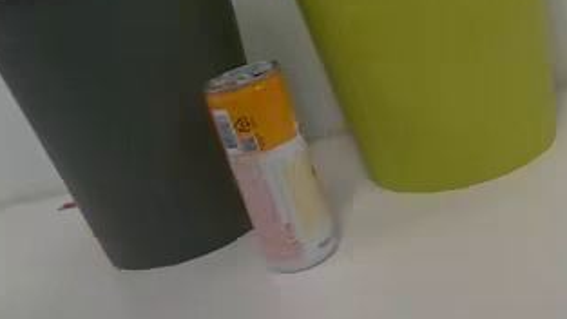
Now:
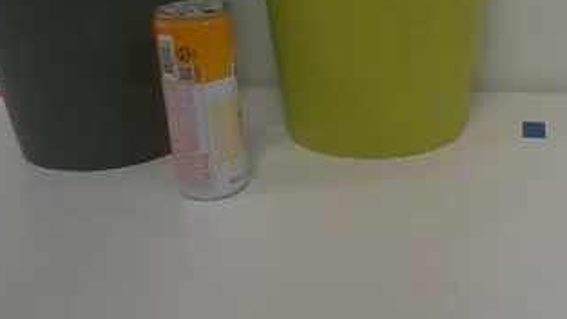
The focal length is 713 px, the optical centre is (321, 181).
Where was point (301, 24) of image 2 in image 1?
[357, 64]
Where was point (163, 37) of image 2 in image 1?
[218, 112]
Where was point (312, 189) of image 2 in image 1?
[407, 234]
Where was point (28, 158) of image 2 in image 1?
[113, 263]
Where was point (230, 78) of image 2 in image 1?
[296, 138]
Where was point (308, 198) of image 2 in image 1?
[406, 245]
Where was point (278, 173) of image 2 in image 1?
[367, 224]
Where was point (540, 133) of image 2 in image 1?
out of view
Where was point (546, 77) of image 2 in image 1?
out of view
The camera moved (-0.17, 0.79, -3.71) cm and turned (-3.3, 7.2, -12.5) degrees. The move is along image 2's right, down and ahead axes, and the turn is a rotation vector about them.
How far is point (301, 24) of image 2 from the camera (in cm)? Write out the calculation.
Match in image 1: (357, 64)
Lens distortion: small
With the camera's turn undone = (357, 64) rotated by (3.3, -7.2, 12.5) degrees = (297, 23)
Parallax in x = 297 - 301 = -4 px, too small to triangulate
Depth by eye ≈ 53.2 cm
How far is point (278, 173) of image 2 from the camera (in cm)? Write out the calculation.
Match in image 1: (367, 224)
Lens distortion: small
With the camera's turn undone = (367, 224) rotated by (3.3, -7.2, 12.5) degrees = (272, 182)
Parallax in y = 182 - 173 = 9 px, too small to triangulate
Depth by eye ≈ 54.7 cm
